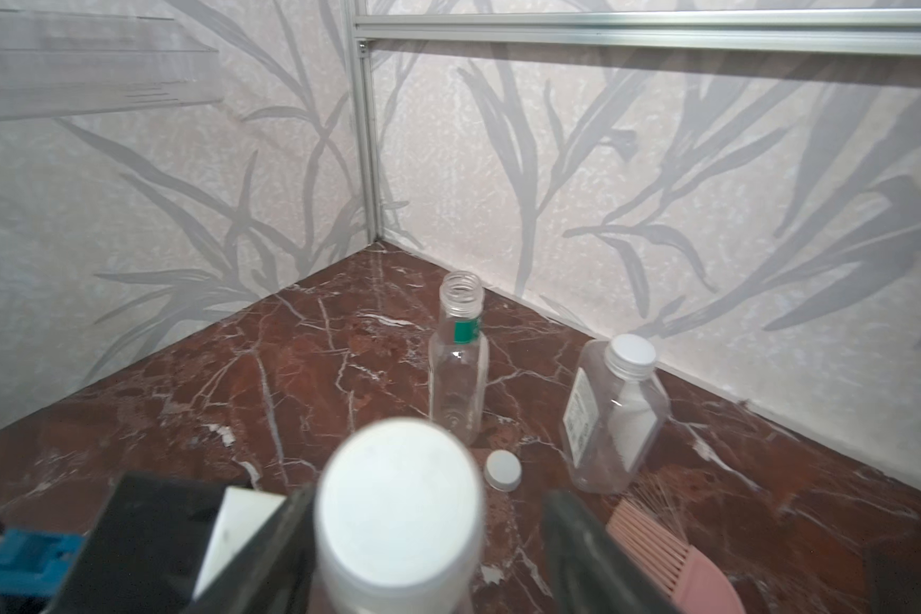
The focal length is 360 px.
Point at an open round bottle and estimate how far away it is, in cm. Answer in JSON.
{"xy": [457, 365], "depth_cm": 36.1}
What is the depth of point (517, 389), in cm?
49.5
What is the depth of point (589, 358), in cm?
35.9
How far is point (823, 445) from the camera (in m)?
0.430
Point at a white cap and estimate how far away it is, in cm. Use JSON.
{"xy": [399, 507], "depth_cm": 8.0}
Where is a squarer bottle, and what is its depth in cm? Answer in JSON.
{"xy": [613, 414], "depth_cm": 32.0}
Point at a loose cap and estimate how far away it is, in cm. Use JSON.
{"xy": [502, 470], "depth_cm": 39.5}
